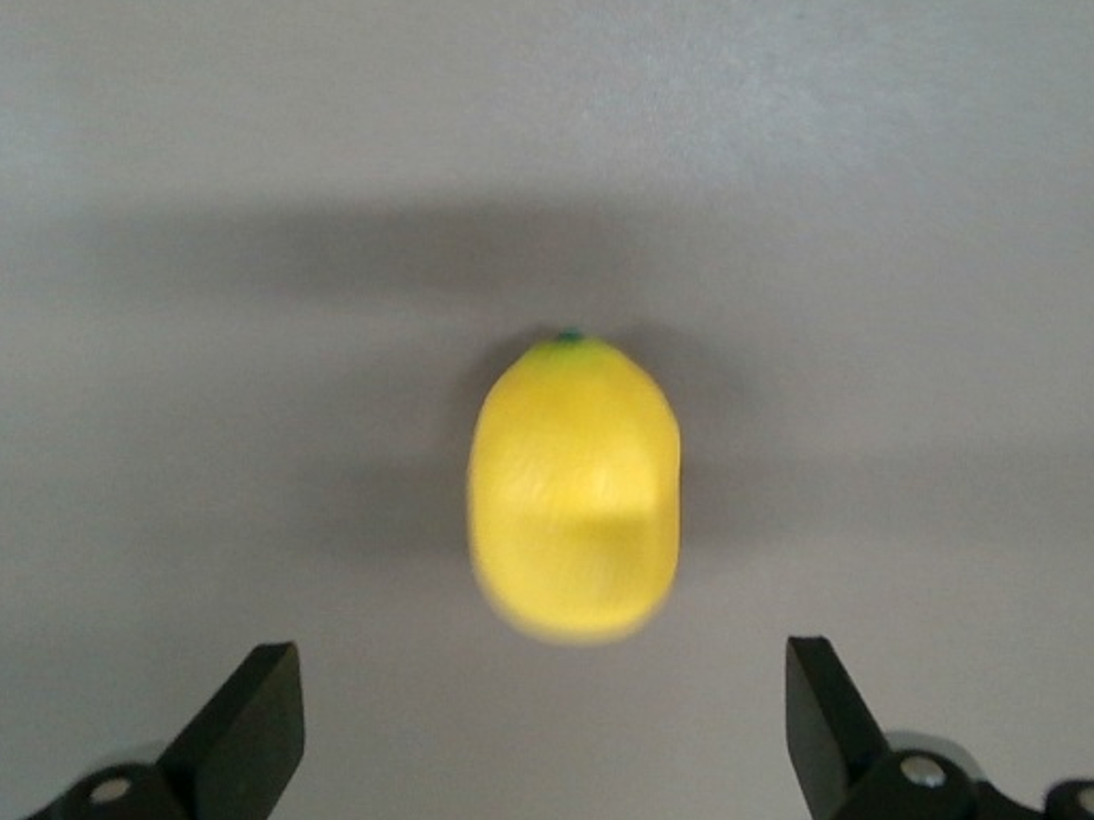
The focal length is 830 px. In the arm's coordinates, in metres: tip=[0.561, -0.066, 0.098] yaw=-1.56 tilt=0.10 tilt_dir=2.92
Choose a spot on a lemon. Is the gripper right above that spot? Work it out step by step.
Lemon: at (576, 451)
Spot straight below the gripper: (558, 541)
Offset right in the image ≈ 0.005 m
Offset up in the image ≈ 0.024 m
Image right, in the arm's axes = (cos(yaw), sin(yaw)) = (cos(-1.56), sin(-1.56)) = (0.011, -1.000)
Image up, in the arm's axes = (-sin(yaw), cos(yaw)) = (1.000, 0.011)
Move = offset right · image right + offset up · image up = 0.005 · (0.011, -1.000) + 0.024 · (1.000, 0.011) = (0.024, -0.005) m
Goal = tip + move = (0.561, -0.066) + (0.024, -0.005) = (0.585, -0.071) m
Distance to move = √(0.024² + (-0.005)²) = 0.025 m
Lined up (within 0.02 m)? 0.025 ≥ 0.02, so no
